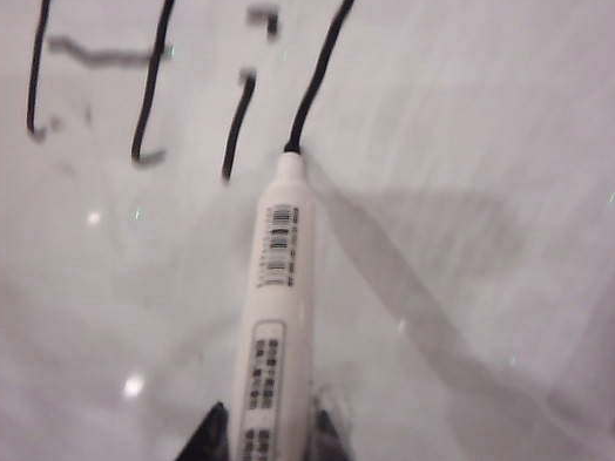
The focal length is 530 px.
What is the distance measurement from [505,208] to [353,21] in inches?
2.48

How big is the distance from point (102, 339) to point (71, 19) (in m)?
0.123

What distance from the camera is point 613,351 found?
0.150 meters

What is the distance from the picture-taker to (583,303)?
147mm

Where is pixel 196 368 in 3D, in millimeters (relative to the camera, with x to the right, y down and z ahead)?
(-43, 53, 208)

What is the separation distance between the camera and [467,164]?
0.463 feet

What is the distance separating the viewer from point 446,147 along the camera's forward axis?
14.1 centimetres

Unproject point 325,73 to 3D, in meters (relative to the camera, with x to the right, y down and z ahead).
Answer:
(0.005, -0.042, 0.142)

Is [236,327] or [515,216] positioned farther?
[236,327]

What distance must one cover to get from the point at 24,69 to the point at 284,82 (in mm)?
90

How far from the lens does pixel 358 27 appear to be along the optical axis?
0.443 feet

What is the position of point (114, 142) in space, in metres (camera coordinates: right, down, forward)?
(-0.063, -0.029, 0.174)

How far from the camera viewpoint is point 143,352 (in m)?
0.214

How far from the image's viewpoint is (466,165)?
0.463 ft

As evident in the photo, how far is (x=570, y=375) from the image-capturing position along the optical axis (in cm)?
15.8

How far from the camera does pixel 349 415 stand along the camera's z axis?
0.193 metres

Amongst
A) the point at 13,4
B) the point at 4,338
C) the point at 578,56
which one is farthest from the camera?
the point at 4,338

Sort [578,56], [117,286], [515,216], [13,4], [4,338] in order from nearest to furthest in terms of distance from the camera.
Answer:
[578,56] < [515,216] < [13,4] < [117,286] < [4,338]

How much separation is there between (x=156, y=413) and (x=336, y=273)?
0.113 metres

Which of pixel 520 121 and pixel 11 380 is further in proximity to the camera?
pixel 11 380

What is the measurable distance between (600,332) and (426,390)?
2.21 inches

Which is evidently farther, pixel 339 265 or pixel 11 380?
pixel 11 380
